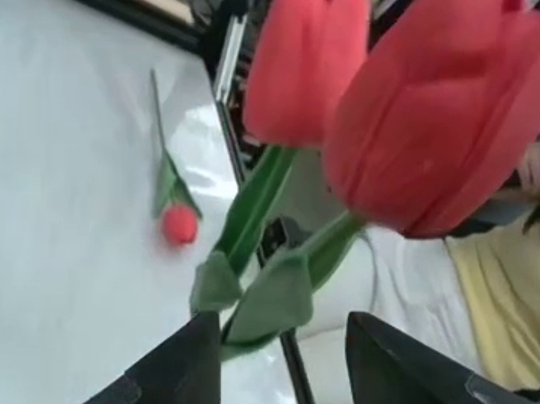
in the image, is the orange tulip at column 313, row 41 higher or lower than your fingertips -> higher
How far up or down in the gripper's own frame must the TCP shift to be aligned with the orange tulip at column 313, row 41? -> up 6.2cm
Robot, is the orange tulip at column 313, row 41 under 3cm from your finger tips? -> no
